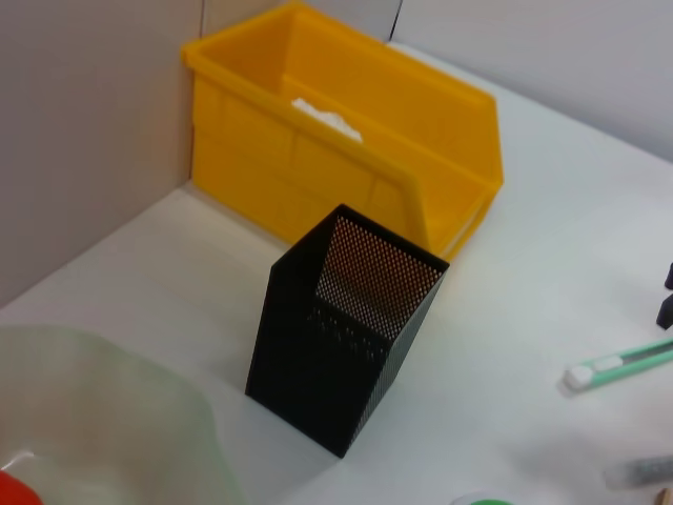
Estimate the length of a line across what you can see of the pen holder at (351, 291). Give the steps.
Physical size ~ 12.7 cm
Opposite edges: (280, 416), (386, 229)
Size in the image = sqrt((386 - 280)**2 + (416 - 229)**2) = 215 px
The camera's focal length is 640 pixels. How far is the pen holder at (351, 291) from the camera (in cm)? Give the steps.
Distance from the camera = focal length * physical size / size in the image = 640 * 12.7 / 215 = 37.8 cm
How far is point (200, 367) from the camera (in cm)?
39.8
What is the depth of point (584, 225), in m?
0.60
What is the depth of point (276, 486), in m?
0.35
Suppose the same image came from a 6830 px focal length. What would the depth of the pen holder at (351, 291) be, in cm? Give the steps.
Distance from the camera = focal length * physical size / size in the image = 6830 * 12.7 / 215 = 403.4 cm
